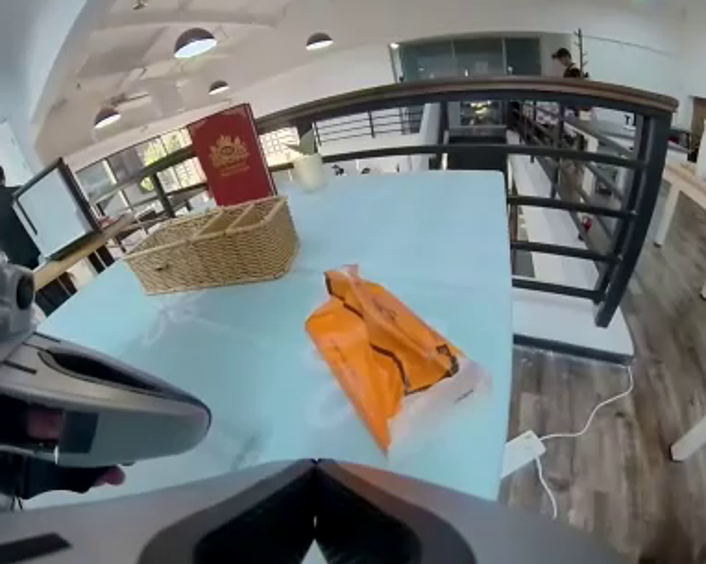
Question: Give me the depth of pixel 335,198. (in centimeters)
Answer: Maybe 67.4 cm.

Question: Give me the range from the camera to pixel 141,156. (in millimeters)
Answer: I'd say 4570 mm.

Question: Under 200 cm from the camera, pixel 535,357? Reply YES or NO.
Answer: YES

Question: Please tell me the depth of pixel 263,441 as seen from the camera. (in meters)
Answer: The camera is 0.198 m from pixel 263,441.

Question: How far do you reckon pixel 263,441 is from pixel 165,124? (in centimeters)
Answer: It's about 677.8 cm.

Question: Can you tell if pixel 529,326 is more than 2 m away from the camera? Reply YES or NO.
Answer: NO

